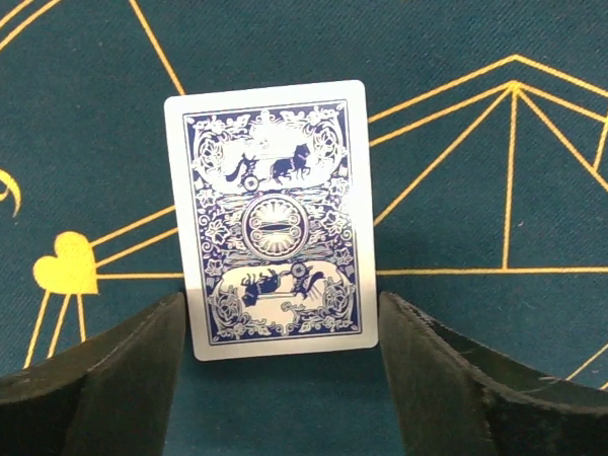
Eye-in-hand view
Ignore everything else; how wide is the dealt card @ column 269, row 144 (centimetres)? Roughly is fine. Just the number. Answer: 6
